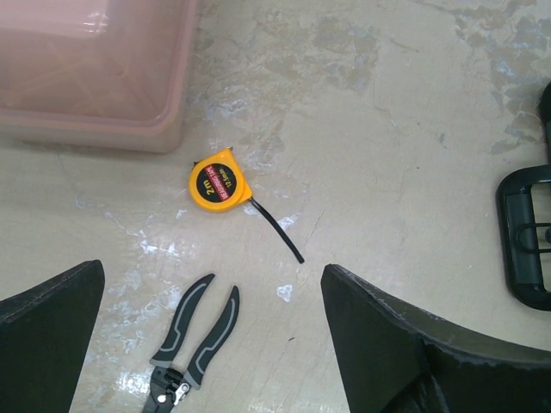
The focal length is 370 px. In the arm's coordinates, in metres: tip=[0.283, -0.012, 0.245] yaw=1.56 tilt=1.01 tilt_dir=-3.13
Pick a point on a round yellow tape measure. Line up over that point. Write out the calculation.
Round yellow tape measure: pixel (219, 187)
Where the gripper would land: (228, 271)
Offset right in the image ≈ -0.010 m
Offset up in the image ≈ 0.084 m
Image right, in the arm's axes = (cos(yaw), sin(yaw)) = (cos(1.56), sin(1.56)) = (0.011, 1.000)
Image up, in the arm's axes = (-sin(yaw), cos(yaw)) = (-1.000, 0.011)
Move = offset right · image right + offset up · image up = -0.010 · (0.011, 1.000) + 0.084 · (-1.000, 0.011) = (-0.084, -0.009) m
Target = tip + move = (0.283, -0.012) + (-0.084, -0.009) = (0.199, -0.021) m
Distance to move = √((-0.084)² + (-0.009)²) = 0.084 m
Lined up before the move (within 0.02 m)? 0.084 ≥ 0.02, so no
